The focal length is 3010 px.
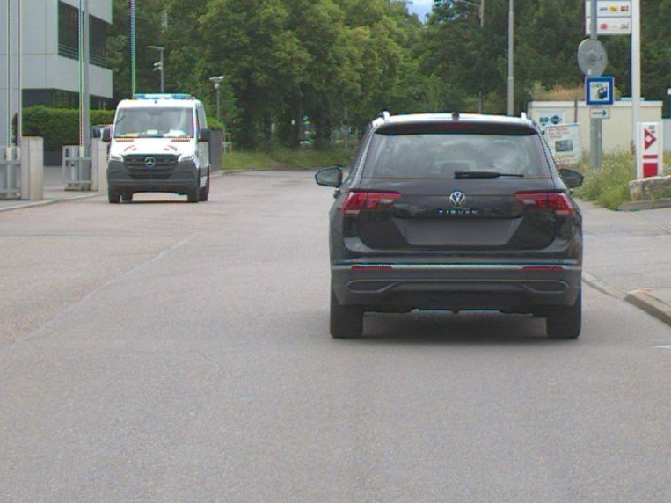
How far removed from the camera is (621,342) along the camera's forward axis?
2177 cm

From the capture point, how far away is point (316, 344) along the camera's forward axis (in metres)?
21.4

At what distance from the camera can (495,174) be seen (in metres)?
20.4

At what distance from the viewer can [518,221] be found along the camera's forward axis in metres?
20.3

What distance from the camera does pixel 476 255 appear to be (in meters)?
20.3

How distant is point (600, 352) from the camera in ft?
68.6

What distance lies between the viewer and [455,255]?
20.4m

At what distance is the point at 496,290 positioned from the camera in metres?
20.3
